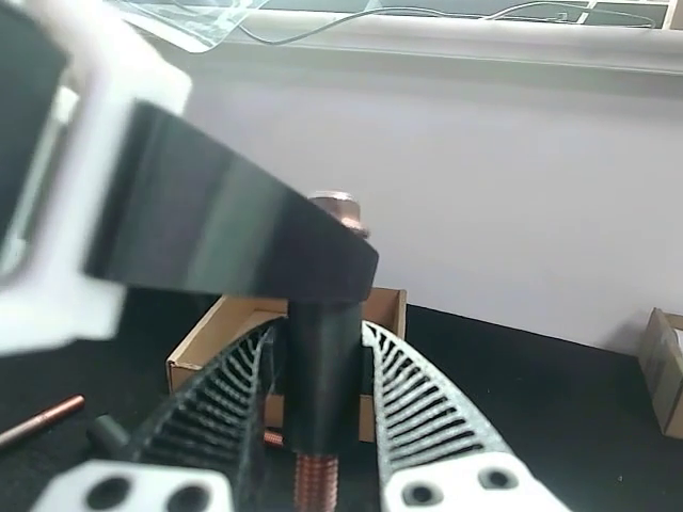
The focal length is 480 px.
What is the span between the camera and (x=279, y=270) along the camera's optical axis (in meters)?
0.090

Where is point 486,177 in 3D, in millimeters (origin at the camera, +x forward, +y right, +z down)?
(451, 139, -69)

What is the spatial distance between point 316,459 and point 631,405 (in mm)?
368

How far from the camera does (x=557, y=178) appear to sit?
1.403ft

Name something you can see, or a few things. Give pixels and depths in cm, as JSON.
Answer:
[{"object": "black sleeve", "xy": [319, 396], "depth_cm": 12.3}]

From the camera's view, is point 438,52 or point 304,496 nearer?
point 304,496

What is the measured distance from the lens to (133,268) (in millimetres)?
67

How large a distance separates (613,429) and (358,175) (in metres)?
0.312

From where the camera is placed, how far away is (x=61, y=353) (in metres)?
0.456

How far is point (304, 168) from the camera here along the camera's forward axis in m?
0.519

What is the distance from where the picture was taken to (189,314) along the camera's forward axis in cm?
53.7

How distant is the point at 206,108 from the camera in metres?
0.543

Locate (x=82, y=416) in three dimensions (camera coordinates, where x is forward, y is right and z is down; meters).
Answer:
(0.369, -0.192, 0.125)

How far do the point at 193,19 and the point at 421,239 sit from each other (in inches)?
12.05

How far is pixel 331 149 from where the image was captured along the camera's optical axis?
1.645 feet

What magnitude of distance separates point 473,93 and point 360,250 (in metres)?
0.363

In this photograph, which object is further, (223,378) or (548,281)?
(548,281)

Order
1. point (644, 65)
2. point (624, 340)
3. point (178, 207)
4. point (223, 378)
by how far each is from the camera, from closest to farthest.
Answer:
point (178, 207) → point (223, 378) → point (644, 65) → point (624, 340)
